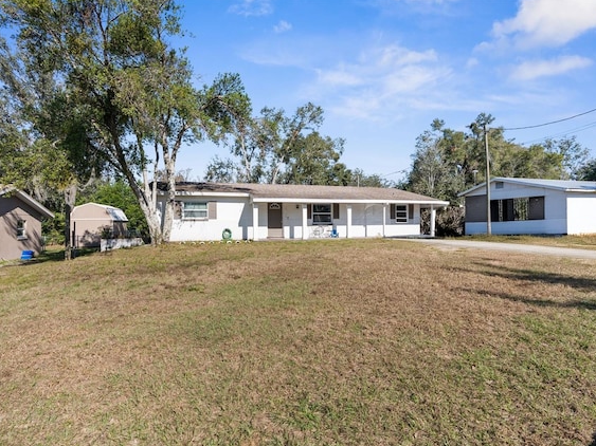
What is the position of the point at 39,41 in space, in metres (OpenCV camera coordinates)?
(-10.12, -7.12, 14.94)

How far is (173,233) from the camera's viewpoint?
1884cm

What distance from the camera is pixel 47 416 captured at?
3522mm

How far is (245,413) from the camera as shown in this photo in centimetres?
337

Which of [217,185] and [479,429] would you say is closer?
[479,429]

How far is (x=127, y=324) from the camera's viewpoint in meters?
5.93

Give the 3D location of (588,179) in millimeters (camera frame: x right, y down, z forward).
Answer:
(29568, -4475, 37780)

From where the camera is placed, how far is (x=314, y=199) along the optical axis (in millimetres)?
20045

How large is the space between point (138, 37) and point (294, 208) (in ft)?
35.6

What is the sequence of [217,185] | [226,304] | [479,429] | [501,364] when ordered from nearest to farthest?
[479,429], [501,364], [226,304], [217,185]

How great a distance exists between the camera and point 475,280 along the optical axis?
7271 mm

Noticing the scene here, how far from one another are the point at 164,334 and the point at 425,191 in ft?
91.2

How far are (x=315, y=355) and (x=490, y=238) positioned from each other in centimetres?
1807

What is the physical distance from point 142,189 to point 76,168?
10.3ft

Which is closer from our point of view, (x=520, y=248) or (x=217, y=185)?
(x=520, y=248)

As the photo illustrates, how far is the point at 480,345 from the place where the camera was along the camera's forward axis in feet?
14.1

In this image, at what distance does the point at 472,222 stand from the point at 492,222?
4.26ft

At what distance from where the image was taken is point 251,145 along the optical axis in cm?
3510

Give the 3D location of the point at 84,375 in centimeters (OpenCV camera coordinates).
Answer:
(-238, 171, 425)

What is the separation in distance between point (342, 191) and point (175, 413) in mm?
20874

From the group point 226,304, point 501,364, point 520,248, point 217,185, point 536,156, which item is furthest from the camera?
point 536,156

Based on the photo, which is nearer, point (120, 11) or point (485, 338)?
point (485, 338)

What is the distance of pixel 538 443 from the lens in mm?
2762
